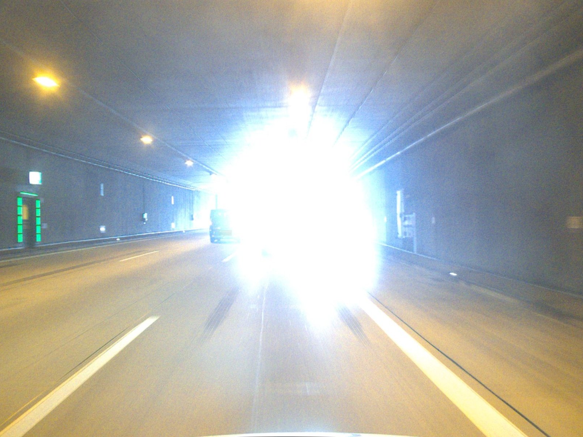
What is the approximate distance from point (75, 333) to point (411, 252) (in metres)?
18.4

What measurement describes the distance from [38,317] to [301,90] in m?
10.7

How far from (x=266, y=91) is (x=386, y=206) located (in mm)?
14321

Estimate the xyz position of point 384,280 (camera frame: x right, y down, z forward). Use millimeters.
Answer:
(2386, 1519, 15190)

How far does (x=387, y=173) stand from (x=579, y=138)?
19.4 metres

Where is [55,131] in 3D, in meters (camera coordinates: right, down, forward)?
(-9.55, -3.37, 23.70)

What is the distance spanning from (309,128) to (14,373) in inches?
789

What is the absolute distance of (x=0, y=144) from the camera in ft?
73.9

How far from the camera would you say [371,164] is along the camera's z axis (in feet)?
107

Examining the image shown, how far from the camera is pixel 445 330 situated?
8.43 m

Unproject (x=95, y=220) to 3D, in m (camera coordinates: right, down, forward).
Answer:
(-11.22, 0.11, 33.55)

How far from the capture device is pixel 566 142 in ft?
36.2

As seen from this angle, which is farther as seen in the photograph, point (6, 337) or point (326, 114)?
point (326, 114)

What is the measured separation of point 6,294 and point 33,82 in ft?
18.5

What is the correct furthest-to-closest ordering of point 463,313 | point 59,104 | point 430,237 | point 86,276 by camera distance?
1. point 430,237
2. point 59,104
3. point 86,276
4. point 463,313

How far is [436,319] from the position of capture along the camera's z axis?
9281mm

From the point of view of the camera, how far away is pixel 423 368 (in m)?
6.48

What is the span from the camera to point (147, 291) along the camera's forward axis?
12.4m

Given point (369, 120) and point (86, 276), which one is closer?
point (86, 276)

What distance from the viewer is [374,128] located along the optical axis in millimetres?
25363

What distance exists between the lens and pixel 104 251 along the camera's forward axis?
26.3 metres

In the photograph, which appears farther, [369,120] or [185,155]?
[185,155]

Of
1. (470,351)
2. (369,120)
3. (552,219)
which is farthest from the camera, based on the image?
(369,120)
